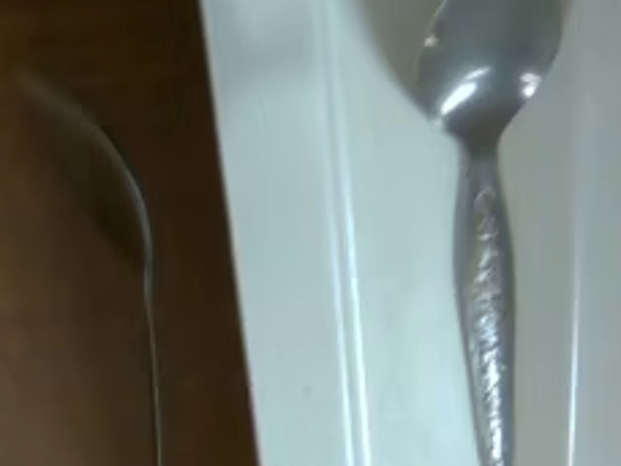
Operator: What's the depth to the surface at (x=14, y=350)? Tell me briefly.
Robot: The camera is separated from the surface at (x=14, y=350) by 19.3 centimeters.
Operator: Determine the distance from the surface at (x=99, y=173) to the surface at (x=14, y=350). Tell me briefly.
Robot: The surface at (x=99, y=173) and the surface at (x=14, y=350) are 4.6 centimeters apart.
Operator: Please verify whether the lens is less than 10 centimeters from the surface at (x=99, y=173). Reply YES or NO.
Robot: NO
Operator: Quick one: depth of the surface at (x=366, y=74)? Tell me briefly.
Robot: The range from the camera to the surface at (x=366, y=74) is 18.7 centimeters.
